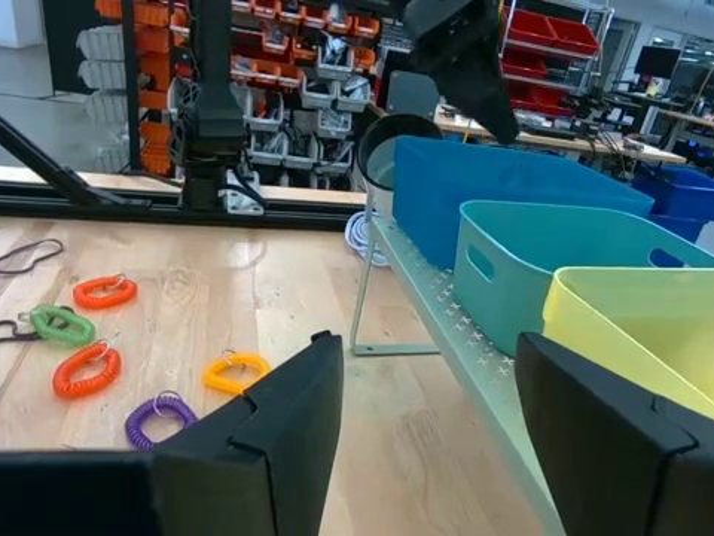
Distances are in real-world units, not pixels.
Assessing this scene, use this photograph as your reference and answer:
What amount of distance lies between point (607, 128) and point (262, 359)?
3093 mm

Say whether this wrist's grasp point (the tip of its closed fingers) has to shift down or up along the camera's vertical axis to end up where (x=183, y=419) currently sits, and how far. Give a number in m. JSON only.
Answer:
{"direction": "down", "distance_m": 0.094}

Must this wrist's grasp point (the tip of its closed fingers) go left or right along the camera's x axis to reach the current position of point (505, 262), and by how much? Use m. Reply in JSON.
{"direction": "right", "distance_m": 0.060}

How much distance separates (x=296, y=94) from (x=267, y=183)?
434mm

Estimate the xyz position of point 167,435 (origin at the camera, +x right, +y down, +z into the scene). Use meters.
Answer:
(-0.136, 0.120, 0.351)

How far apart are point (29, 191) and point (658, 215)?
3177mm

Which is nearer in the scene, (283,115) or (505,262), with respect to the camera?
(505,262)

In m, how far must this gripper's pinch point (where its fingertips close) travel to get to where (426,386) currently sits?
0.349

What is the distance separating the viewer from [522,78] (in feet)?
13.628

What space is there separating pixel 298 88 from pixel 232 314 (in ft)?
6.159

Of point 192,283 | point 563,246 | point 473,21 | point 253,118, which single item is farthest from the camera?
point 253,118

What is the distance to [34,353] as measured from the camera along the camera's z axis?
1.343ft

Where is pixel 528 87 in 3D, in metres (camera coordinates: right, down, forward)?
(1.524, -1.600, 4.165)

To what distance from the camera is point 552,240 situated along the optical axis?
33.4 cm

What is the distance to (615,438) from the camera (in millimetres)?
66

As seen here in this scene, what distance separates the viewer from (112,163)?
104.39 inches

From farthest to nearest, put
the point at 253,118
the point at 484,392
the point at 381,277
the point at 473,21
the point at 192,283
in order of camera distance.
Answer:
the point at 253,118, the point at 381,277, the point at 192,283, the point at 473,21, the point at 484,392

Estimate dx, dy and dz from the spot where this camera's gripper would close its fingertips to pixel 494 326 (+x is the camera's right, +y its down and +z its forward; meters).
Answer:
(0.060, 0.013, 0.153)

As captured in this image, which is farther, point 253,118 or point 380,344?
point 253,118

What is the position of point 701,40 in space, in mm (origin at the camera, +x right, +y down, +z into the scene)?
(3266, -2153, 4349)

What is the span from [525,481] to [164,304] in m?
0.406

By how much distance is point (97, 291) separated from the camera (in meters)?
0.496

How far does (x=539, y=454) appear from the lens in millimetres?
92

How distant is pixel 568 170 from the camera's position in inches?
17.54

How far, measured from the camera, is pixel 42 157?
0.600m

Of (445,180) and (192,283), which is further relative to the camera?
(192,283)

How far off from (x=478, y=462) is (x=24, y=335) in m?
0.396
